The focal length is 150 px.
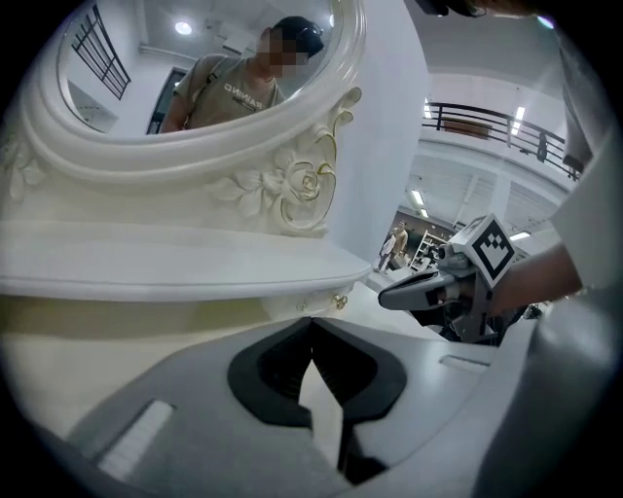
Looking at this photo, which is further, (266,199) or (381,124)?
(381,124)

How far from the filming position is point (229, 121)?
12.8 centimetres

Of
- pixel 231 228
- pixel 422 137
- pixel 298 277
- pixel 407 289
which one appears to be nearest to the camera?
pixel 298 277

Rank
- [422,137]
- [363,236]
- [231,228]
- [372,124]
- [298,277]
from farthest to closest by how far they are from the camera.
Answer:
1. [422,137]
2. [363,236]
3. [372,124]
4. [231,228]
5. [298,277]

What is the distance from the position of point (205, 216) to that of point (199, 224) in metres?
0.01

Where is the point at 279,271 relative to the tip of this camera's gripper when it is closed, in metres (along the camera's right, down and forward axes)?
(-0.039, -0.028, 0.033)

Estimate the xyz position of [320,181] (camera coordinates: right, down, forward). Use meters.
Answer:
(0.018, -0.124, 0.265)

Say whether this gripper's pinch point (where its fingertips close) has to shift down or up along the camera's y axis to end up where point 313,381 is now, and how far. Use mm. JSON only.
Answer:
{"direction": "down", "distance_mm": 102}

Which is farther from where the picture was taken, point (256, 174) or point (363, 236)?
point (363, 236)

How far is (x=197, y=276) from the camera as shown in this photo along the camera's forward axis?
0.302 ft

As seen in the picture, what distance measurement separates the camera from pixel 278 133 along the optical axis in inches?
6.54

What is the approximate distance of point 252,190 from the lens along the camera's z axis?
0.19 meters

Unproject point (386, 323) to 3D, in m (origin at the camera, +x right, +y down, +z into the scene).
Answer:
(0.155, 0.158, 0.262)

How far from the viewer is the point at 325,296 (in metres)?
0.20

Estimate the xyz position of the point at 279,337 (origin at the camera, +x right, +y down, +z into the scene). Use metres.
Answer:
(-0.018, 0.054, 0.077)

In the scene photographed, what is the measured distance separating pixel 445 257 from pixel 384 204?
42.7cm

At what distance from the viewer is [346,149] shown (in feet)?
0.91

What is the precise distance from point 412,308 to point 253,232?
0.25 metres

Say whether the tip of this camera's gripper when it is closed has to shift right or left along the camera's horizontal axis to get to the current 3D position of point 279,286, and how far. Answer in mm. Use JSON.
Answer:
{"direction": "left", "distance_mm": 36}

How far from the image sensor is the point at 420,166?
2.58 metres

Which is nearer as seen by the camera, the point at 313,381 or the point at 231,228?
the point at 313,381

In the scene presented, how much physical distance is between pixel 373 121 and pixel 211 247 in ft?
1.48

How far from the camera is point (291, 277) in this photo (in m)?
0.14

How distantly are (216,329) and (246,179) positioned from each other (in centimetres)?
19.7

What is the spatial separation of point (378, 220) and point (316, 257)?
453mm

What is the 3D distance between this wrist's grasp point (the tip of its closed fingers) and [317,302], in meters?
0.09

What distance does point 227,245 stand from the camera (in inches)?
6.15
